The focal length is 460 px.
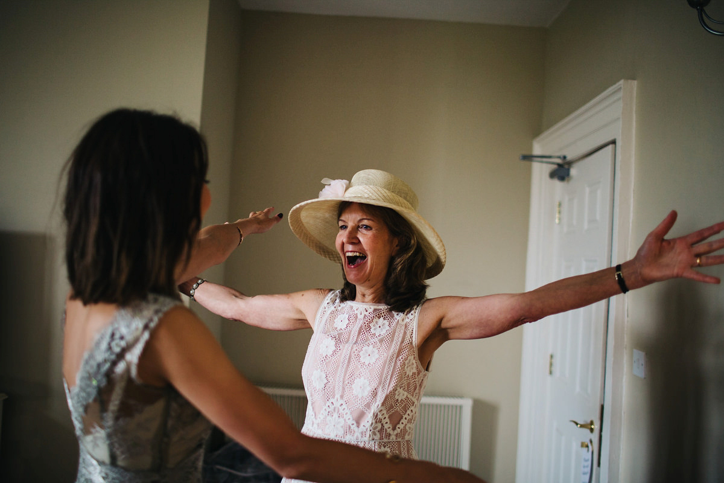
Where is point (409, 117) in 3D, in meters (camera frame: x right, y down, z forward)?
(0.30, -0.79, 2.92)

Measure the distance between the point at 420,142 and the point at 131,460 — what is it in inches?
98.5

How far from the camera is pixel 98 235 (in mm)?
671

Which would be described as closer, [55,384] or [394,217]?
[394,217]

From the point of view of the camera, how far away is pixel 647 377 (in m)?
1.61

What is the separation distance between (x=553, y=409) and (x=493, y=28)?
234 centimetres

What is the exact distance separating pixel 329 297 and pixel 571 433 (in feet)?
5.15

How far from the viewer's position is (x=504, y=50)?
2.93m

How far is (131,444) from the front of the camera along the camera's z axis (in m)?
0.72

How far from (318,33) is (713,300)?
101 inches

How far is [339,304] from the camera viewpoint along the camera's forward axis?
1452mm

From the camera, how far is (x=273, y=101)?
115 inches

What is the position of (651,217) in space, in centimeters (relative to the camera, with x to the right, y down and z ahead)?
(105, -9, 165)

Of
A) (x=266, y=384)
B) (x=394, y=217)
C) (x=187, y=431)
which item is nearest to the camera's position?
(x=187, y=431)

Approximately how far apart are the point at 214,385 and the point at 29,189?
2.25 meters

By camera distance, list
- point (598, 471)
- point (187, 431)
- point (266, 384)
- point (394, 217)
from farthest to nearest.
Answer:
point (266, 384), point (598, 471), point (394, 217), point (187, 431)

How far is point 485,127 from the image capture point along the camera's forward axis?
114 inches

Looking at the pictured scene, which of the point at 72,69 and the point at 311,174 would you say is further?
the point at 311,174

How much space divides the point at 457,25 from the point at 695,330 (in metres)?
2.32

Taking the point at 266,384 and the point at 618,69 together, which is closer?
the point at 618,69

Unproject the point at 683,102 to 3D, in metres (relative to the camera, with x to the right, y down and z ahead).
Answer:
(1.05, -0.45, 1.49)

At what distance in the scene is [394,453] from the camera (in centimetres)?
125

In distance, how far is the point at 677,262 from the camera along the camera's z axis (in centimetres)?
96
